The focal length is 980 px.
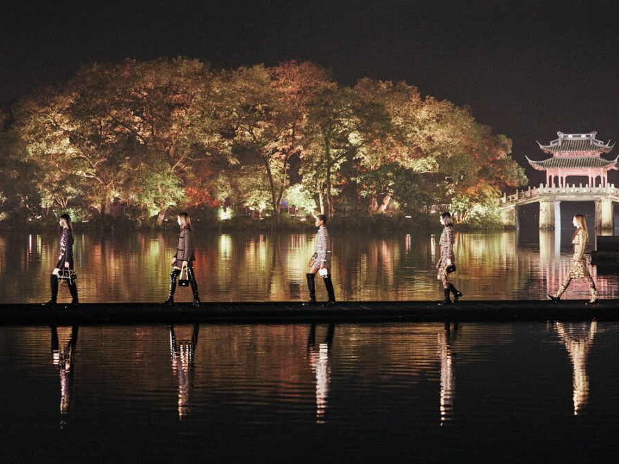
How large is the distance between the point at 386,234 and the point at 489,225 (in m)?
15.9

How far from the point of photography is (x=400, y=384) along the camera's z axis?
10173 mm

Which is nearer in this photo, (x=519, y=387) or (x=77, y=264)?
(x=519, y=387)

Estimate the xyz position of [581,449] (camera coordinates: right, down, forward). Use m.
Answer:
(2.13, 1.71, 7.68)

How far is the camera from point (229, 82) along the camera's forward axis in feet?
237

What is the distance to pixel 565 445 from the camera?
25.5 feet

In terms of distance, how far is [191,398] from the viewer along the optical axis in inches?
373

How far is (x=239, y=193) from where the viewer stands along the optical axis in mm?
75980

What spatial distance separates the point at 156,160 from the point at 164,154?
4.58 ft

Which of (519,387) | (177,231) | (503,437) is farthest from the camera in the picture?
(177,231)

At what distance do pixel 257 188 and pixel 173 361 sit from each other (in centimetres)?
6351

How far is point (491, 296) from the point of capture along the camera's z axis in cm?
2039

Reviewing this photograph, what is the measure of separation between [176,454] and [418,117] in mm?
72177

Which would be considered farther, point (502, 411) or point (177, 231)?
point (177, 231)

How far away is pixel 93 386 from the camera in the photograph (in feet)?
33.1

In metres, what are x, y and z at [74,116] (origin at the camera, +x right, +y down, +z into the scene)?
(-17.15, -8.43, 72.00)

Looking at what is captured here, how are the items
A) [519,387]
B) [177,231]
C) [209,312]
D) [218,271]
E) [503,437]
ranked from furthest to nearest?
[177,231], [218,271], [209,312], [519,387], [503,437]

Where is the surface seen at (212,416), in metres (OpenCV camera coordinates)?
(-0.86, 1.64, 8.73)

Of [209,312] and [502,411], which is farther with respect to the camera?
[209,312]

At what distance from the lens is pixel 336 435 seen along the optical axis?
8.11 meters

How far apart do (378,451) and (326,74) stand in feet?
231

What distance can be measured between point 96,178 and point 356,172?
19.5 meters

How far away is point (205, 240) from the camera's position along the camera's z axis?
54.8 meters
